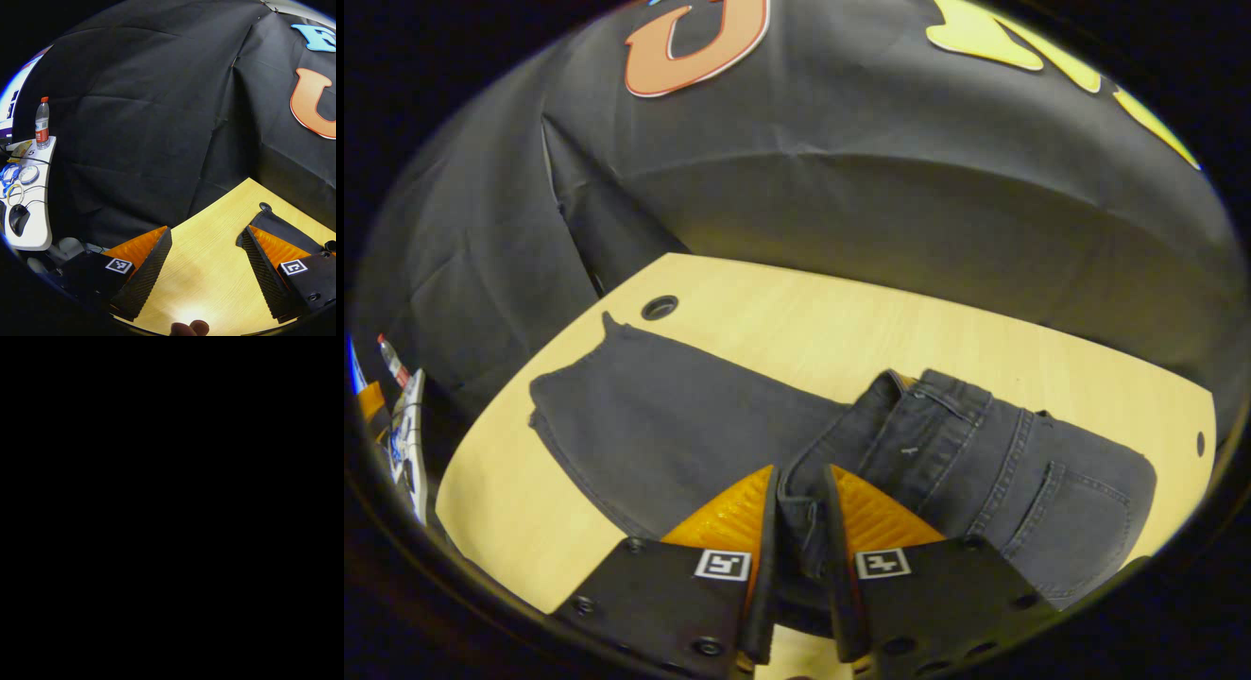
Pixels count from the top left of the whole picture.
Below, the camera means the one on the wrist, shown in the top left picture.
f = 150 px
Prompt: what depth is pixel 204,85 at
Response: 45.9 cm

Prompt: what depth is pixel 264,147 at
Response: 45.8 cm

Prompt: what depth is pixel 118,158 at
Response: 61.0 cm

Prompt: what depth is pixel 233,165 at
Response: 59.8 cm

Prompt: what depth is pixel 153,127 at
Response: 54.6 cm

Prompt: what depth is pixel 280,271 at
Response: 4.8 cm

